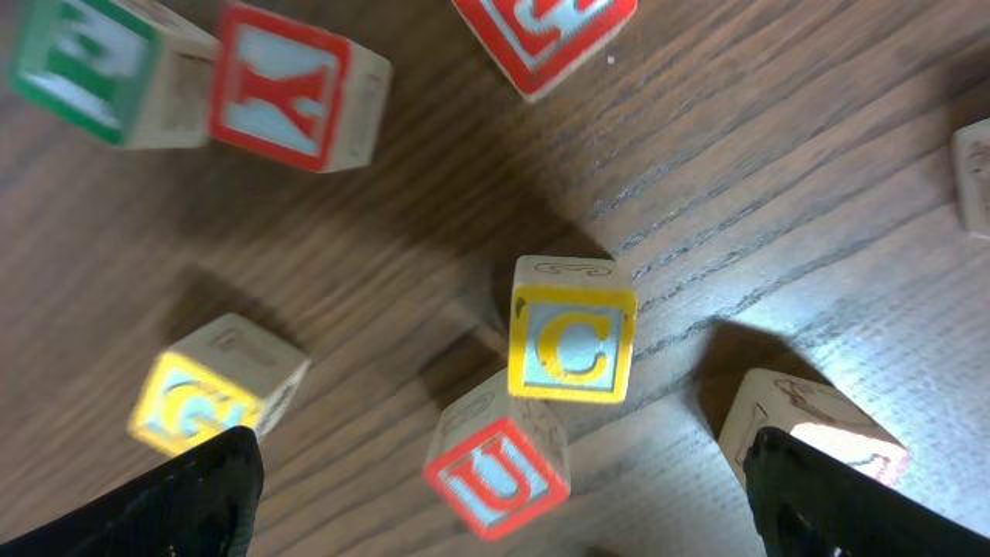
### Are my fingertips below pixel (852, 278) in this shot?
Yep

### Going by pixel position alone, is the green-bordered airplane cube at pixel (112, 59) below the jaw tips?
Nope

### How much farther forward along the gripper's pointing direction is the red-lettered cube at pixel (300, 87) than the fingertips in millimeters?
47

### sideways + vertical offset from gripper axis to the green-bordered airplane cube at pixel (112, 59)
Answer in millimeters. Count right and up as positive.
[-86, 67]

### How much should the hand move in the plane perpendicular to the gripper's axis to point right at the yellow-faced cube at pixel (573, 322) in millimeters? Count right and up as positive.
[19, 10]

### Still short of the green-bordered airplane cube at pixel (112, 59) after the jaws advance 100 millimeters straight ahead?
Nope

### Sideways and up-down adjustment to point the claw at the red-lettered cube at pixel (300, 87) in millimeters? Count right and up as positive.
[-43, 62]

